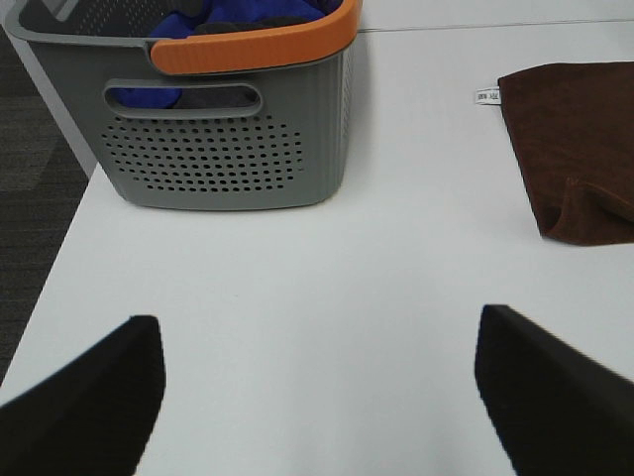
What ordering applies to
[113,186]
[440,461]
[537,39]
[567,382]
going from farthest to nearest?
[537,39]
[113,186]
[440,461]
[567,382]

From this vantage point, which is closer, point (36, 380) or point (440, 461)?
point (440, 461)

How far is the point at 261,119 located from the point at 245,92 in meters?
0.05

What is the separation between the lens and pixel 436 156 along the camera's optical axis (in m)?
0.52

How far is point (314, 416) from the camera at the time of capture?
0.35 metres

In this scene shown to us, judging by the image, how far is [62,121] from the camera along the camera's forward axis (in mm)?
557

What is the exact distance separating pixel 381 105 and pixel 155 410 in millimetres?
518

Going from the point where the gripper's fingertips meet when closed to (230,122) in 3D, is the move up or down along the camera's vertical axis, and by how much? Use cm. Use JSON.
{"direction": "up", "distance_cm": 10.6}

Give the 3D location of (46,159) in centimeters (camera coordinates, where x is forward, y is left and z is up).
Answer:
(160.7, 87.5, 18.6)

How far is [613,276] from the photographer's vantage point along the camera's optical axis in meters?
0.42

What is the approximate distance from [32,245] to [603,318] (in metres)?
1.41

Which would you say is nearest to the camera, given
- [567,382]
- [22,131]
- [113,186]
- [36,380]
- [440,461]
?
[567,382]

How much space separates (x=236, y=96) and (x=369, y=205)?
0.17 metres

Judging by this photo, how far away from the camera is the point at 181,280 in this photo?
17.15 inches

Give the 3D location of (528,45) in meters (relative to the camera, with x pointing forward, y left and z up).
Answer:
(0.655, -0.283, 0.227)

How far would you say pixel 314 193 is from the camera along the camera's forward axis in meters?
0.47

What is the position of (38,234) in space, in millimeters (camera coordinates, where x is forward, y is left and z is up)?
(1393, 781, -51)

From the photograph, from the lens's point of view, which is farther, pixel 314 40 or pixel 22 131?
pixel 22 131

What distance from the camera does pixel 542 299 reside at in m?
0.40

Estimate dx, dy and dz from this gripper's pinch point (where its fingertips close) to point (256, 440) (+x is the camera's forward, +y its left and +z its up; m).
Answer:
(0.223, 0.041, -0.125)

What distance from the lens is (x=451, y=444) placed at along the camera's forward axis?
336 millimetres

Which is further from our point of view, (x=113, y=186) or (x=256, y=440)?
(x=113, y=186)

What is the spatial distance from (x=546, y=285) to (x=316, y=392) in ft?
0.69

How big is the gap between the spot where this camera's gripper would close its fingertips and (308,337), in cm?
28.0

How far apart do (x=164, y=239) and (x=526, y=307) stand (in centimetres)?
32.6

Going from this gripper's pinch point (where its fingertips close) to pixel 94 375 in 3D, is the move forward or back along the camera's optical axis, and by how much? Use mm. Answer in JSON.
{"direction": "back", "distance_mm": 33}

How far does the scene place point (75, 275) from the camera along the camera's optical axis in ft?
1.46
